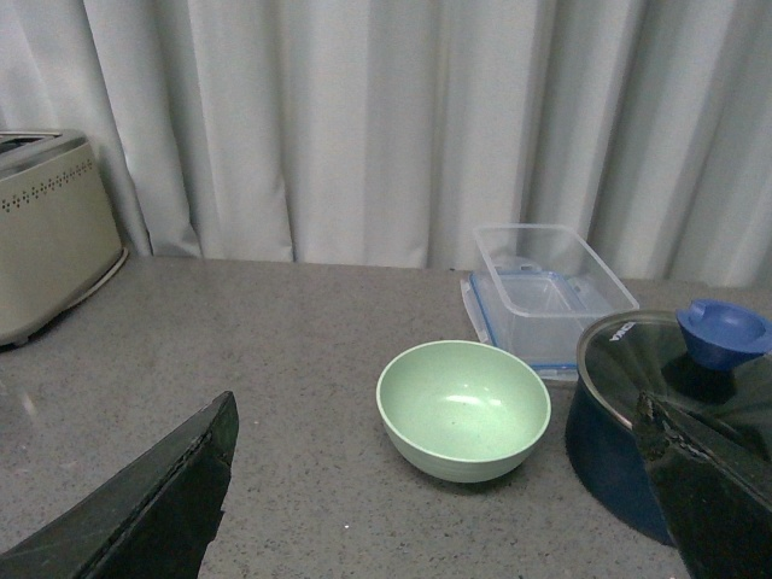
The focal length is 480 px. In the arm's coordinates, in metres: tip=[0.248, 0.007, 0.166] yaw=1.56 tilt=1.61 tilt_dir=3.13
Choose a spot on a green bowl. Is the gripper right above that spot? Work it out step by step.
Green bowl: at (465, 409)
Where the gripper would land: below the picture
Gap right in the picture: about 0.057 m
Gap up in the picture: about 0.255 m
Picture right, in the arm's axes = (cos(yaw), sin(yaw)) = (cos(1.56), sin(1.56)) = (0.011, 1.000)
Picture up, in the arm's axes = (-sin(yaw), cos(yaw)) = (-1.000, 0.011)
Move = gap right * picture right + gap up * picture up = 0.057 * (0.011, 1.000) + 0.255 * (-1.000, 0.011) = (-0.254, 0.060) m
New position = tip + move = (0.248, 0.007) + (-0.254, 0.060) = (-0.006, 0.067) m
Length of the move = sqrt((-0.254)^2 + 0.060^2) = 0.261 m
Lined up (within 0.02 m)? 0.261 >= 0.02, so no
